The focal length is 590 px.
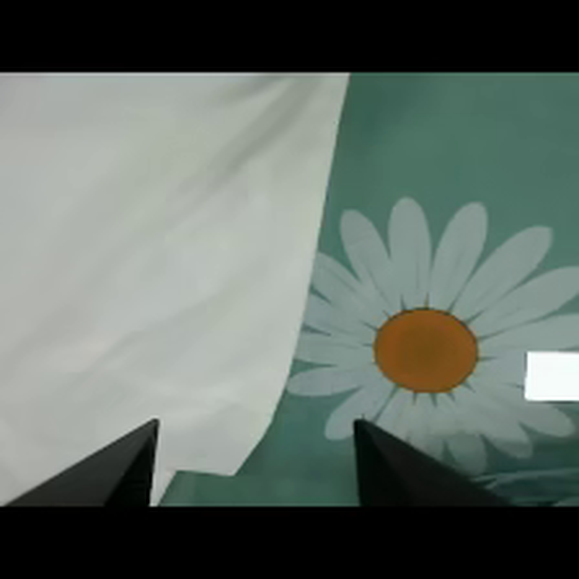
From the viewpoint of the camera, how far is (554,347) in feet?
0.694

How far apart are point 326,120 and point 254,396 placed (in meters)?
0.124

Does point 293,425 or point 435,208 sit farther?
point 293,425

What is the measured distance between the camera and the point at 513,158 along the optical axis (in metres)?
0.183

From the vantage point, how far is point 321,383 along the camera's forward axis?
24.9 centimetres

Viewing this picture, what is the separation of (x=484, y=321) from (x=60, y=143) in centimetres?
17.1

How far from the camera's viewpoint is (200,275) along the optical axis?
0.238m

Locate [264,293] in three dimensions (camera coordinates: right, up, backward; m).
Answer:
(0.005, 0.011, -0.233)

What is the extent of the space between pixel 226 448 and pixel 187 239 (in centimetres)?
10.7

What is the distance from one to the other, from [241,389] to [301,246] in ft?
0.249

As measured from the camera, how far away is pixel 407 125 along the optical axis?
0.186 m

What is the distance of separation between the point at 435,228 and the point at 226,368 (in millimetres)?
107

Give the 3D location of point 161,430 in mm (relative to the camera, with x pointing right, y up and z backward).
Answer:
(-43, -52, -286)

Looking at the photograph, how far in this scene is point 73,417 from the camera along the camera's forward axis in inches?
11.73

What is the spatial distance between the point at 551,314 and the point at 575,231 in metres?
0.031

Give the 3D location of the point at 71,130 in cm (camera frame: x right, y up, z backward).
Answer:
(-6.7, 7.1, -22.1)

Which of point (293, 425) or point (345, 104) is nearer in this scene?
point (345, 104)

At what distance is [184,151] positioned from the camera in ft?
0.697

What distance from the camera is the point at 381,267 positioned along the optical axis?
0.214 meters

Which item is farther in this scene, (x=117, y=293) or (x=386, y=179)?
(x=117, y=293)

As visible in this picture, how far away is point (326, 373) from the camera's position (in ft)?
0.805
